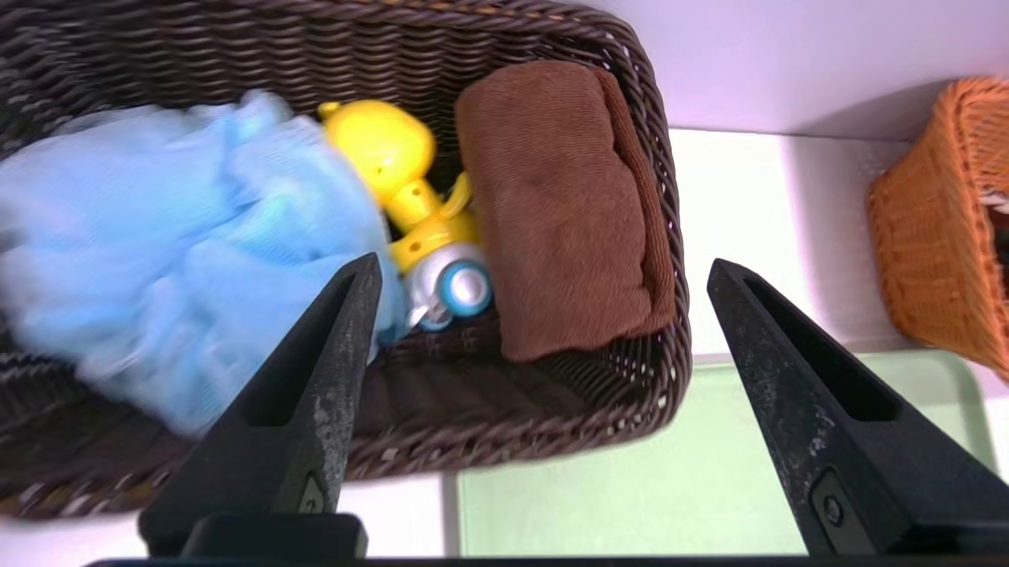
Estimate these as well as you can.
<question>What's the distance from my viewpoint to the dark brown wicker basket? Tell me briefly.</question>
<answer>21.5 cm or so.</answer>
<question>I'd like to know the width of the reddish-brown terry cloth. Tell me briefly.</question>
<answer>About 7.9 cm, judging by the image.</answer>
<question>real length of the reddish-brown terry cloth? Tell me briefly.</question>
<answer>12.9 cm.</answer>
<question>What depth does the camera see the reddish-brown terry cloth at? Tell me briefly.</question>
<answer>21.9 cm.</answer>
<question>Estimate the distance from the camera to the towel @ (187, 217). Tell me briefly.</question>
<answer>17.4 cm from the camera.</answer>
